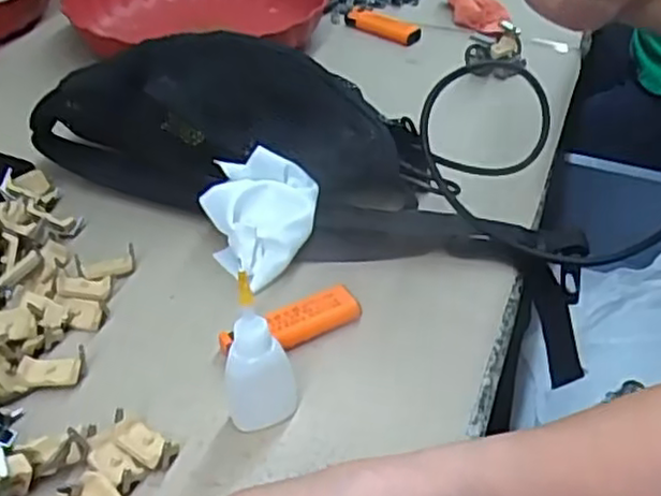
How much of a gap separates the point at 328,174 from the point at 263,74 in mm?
80

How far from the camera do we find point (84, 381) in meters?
0.399

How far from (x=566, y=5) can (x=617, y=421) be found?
0.346 metres

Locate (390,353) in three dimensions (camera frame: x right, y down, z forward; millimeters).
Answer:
(34, 60, 419)

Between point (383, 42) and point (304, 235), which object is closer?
point (304, 235)

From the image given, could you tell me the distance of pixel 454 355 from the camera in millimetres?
422

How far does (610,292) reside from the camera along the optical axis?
0.813m

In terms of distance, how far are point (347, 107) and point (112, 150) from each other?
0.174m

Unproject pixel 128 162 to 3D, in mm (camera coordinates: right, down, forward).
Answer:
(-142, -60, 523)

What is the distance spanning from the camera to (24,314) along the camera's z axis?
1.345 feet

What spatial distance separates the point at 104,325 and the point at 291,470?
5.83 inches

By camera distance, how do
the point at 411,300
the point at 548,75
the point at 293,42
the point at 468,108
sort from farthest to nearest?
the point at 548,75 → the point at 293,42 → the point at 468,108 → the point at 411,300

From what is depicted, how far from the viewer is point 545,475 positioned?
0.295 m

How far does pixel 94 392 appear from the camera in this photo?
395 millimetres

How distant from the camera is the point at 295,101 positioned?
488 mm

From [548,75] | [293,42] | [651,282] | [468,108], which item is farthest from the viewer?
[651,282]

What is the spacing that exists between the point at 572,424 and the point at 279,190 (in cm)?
22.8

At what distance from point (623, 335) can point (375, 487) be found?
59.2 cm

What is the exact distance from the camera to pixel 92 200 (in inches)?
20.69

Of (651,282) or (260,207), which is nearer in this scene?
(260,207)

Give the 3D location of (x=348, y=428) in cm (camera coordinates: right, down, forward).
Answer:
(0.9, 9.2, 37.8)

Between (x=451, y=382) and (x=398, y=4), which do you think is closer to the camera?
(x=451, y=382)

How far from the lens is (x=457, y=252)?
47.3cm
